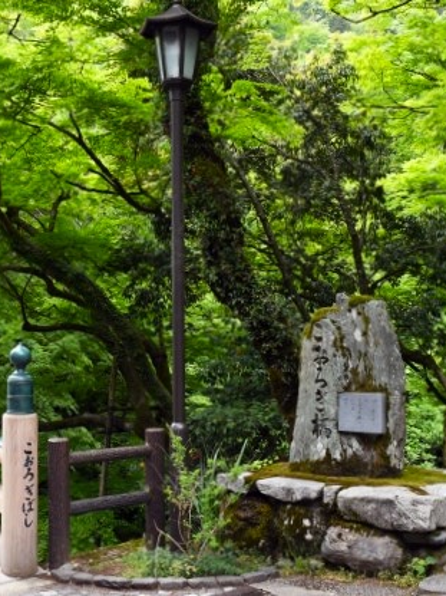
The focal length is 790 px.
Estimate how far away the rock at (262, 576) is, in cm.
589.5
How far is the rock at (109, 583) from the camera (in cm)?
557.4
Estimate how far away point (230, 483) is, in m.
6.74
